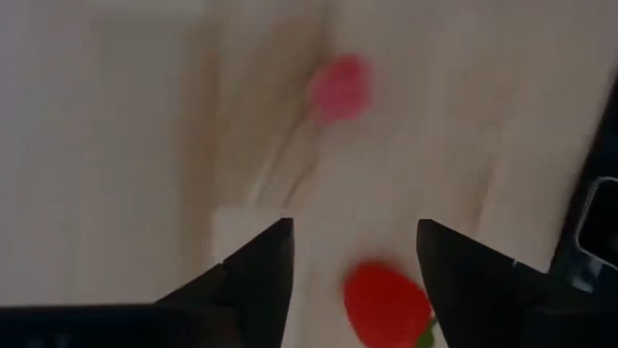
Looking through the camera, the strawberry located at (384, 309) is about 15.9 cm away.
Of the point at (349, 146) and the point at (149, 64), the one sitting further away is the point at (349, 146).
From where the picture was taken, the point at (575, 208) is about 18.2 cm away.
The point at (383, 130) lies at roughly 16.3 cm from the camera.
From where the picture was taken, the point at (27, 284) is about 16.0 cm away.
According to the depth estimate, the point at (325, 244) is 17.6 cm from the camera.
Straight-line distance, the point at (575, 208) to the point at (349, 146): 13.2 cm.
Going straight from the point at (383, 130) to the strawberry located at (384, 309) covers 8.4 cm.
